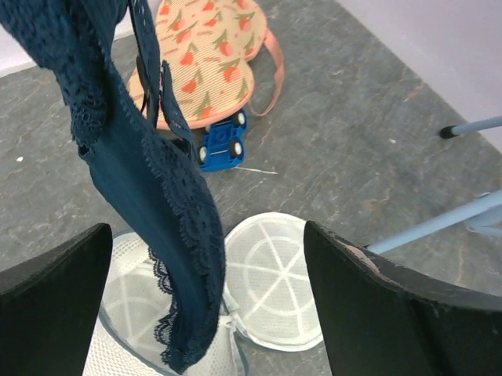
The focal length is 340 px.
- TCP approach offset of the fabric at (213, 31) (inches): 15.7
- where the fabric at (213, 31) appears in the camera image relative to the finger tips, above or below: above
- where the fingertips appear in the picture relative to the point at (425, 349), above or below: above
